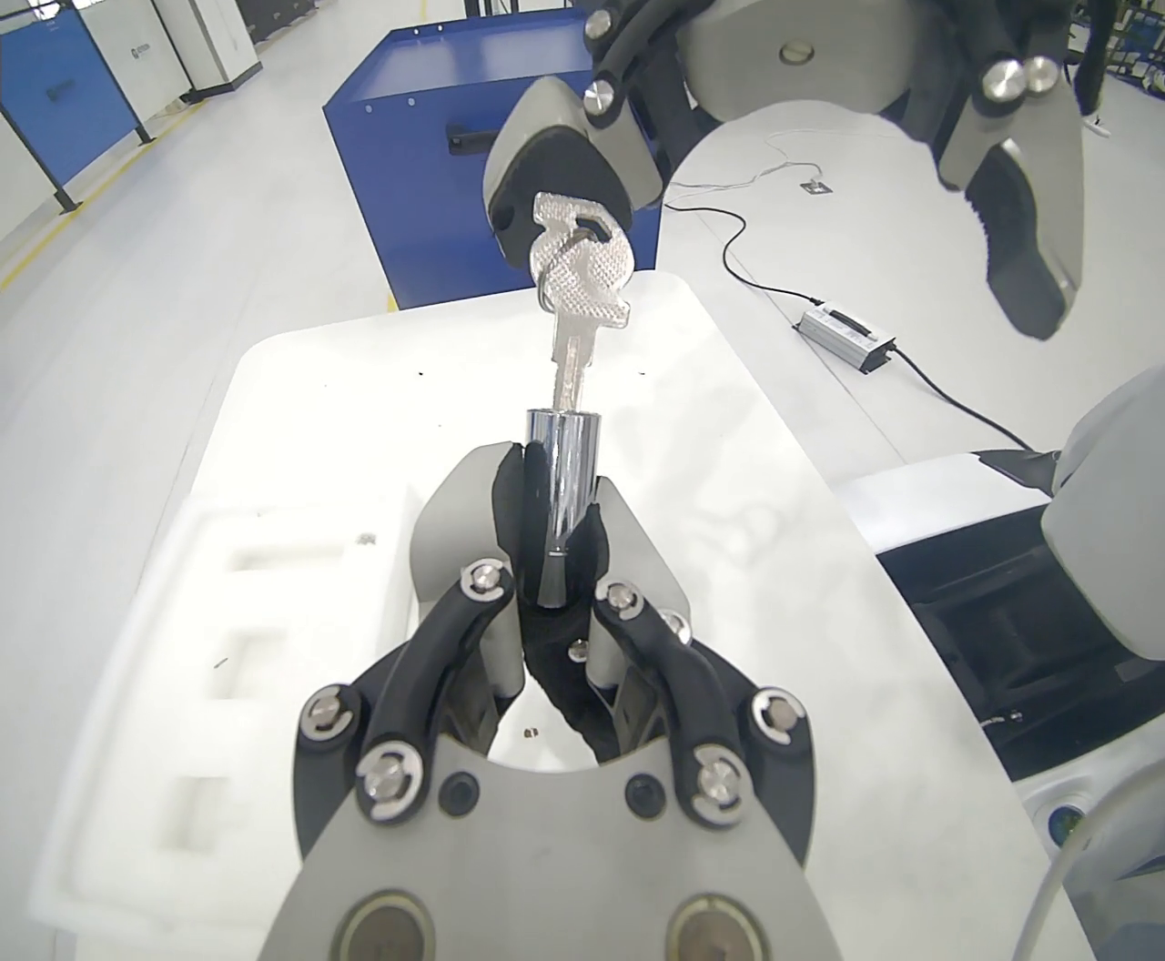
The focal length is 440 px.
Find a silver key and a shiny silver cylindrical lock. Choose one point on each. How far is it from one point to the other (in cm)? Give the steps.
Silver key: pixel (580, 275), depth ≈ 10.4 cm
Shiny silver cylindrical lock: pixel (560, 439), depth ≈ 10.5 cm
Offset in the image plane ≈ 4.0 cm
Depth offset = 10.5 - 10.4 = 0.1 cm
Distance = sqrt(offset in the image plane^2 + depth offset^2) = sqrt(4.0^2 + 0.1^2) = 4.0 cm
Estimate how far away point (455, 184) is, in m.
0.538
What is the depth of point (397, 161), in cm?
51.3
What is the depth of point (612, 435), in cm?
43.3
